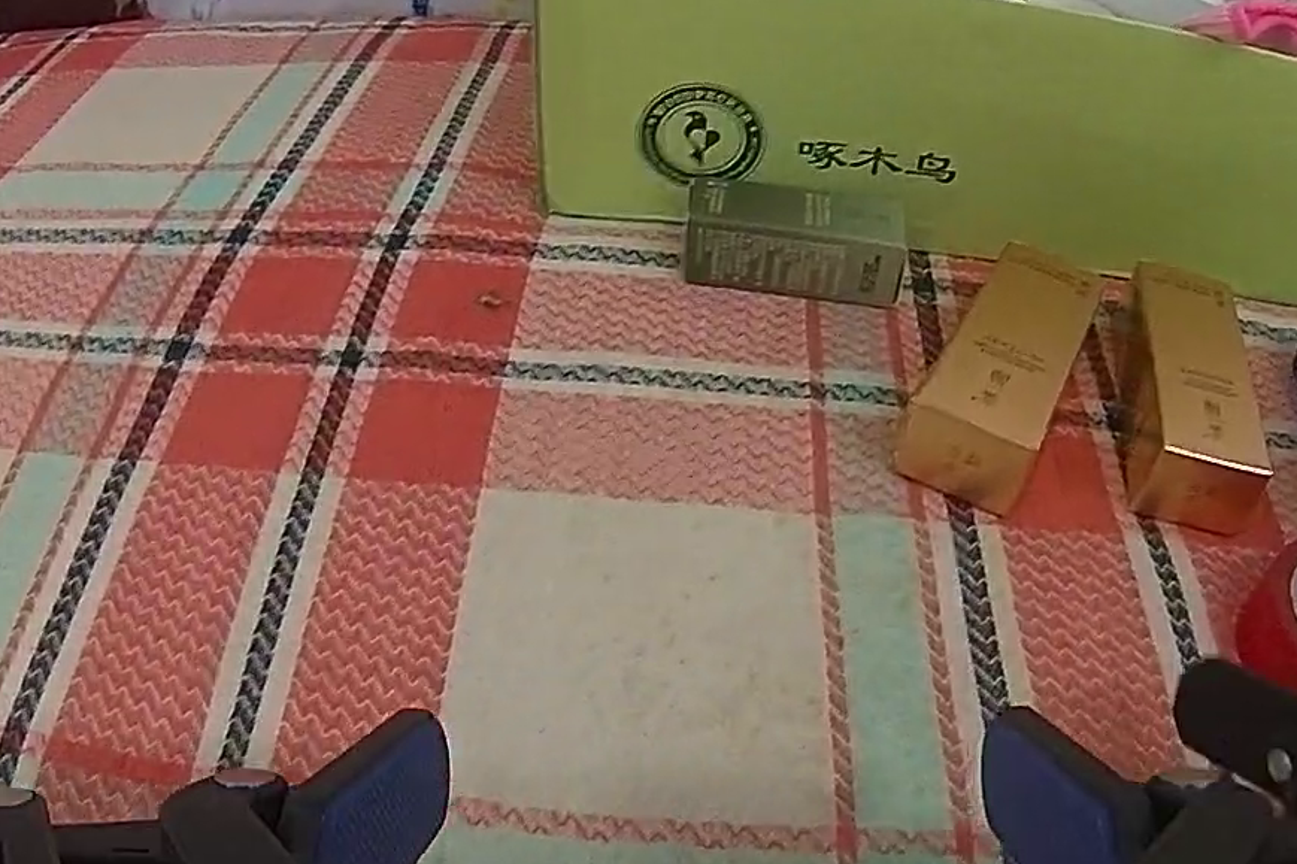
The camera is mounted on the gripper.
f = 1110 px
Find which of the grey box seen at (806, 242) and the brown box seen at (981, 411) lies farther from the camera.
The grey box.

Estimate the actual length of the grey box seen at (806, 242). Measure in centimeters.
Approx. 6.0 centimeters.

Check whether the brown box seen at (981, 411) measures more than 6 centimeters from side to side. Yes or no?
No.

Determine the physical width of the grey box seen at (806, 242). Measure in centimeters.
Approx. 3.0 centimeters.

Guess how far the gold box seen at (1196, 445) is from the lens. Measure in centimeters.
Approx. 24.7 centimeters.

